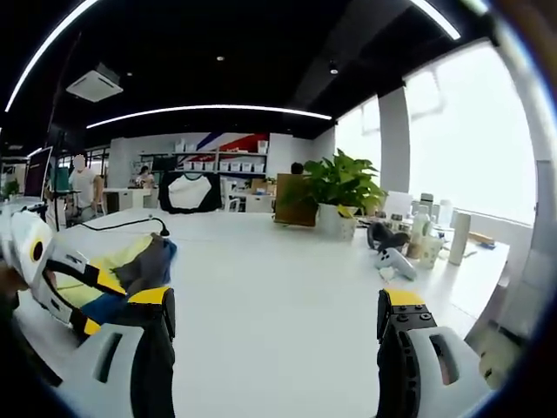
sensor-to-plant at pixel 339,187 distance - 673 millimeters.
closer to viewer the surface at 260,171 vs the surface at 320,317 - The surface at 320,317.
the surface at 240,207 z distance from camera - 2998 millimeters.
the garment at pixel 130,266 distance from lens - 294 millimeters.
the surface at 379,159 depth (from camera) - 2594 millimeters.
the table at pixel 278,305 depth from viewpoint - 275 millimeters.
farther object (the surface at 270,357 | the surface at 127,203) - The surface at 127,203.
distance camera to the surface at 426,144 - 1577 millimeters.
